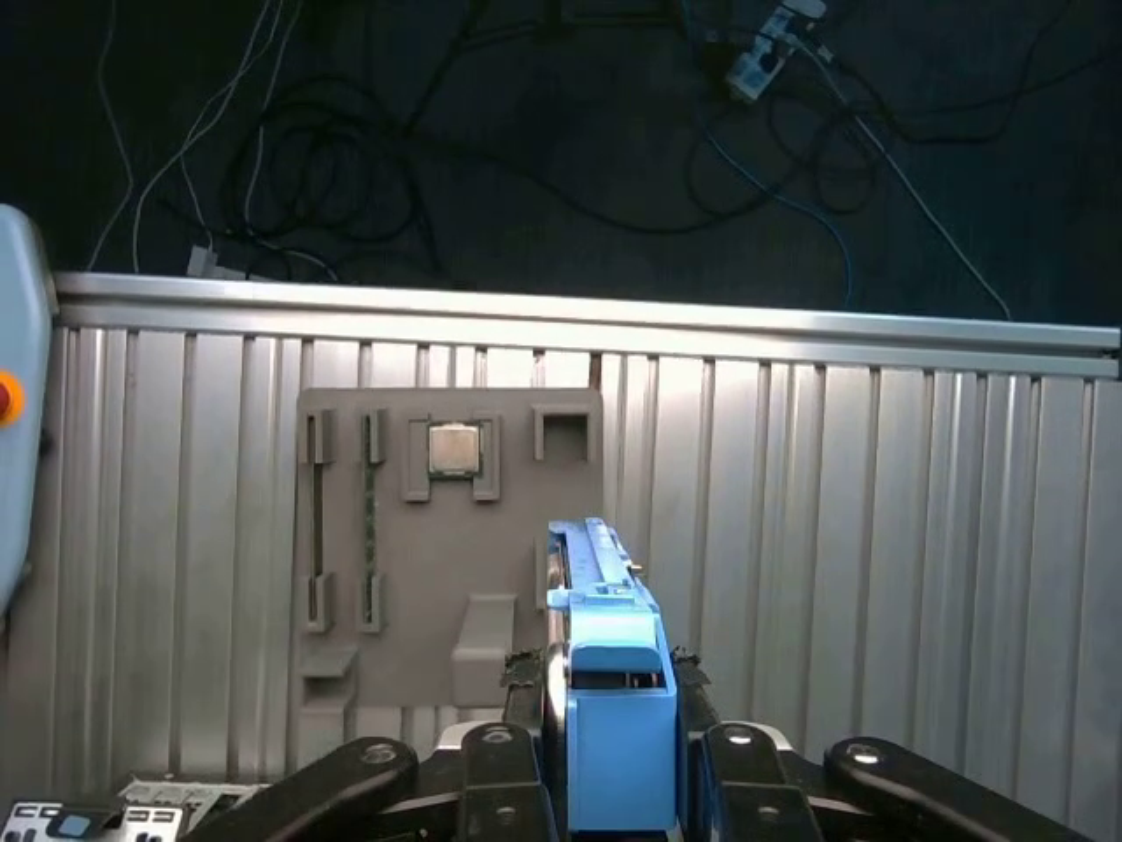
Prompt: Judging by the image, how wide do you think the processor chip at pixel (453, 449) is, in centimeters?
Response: It measures about 3.4cm.

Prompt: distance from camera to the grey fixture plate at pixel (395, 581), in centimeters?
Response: Depth: 47.2cm.

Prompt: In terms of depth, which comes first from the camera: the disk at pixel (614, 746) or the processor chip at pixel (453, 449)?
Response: The disk is nearer.

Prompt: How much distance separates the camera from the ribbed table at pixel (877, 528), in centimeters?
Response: 49.1cm.

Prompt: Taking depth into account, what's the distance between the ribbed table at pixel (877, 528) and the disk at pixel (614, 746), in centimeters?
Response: About 42.4cm, straight-line.

